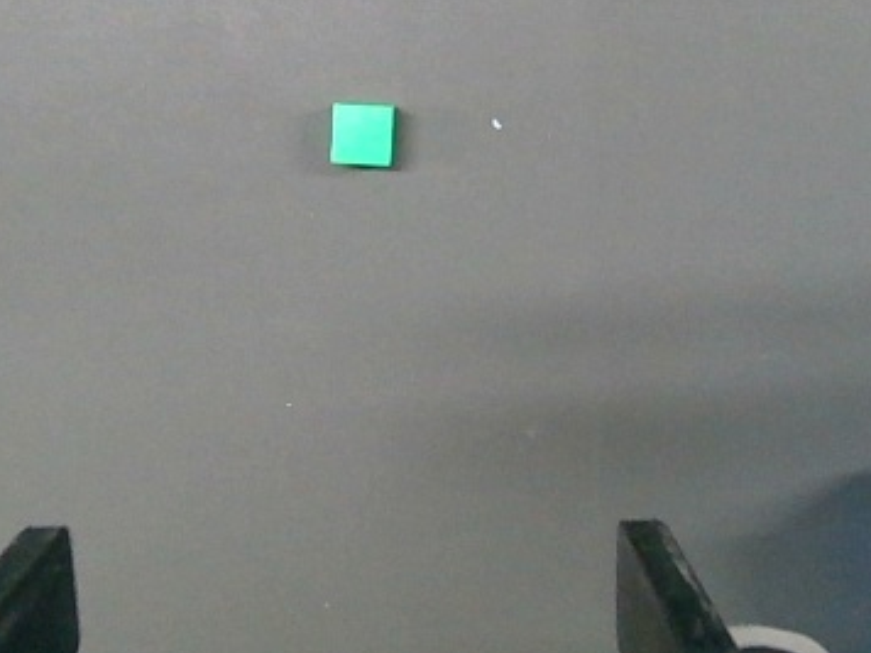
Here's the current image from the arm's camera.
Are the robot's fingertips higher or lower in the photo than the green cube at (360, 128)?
lower
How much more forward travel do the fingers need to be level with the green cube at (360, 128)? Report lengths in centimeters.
about 40.5 centimetres
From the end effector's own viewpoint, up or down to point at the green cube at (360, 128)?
up
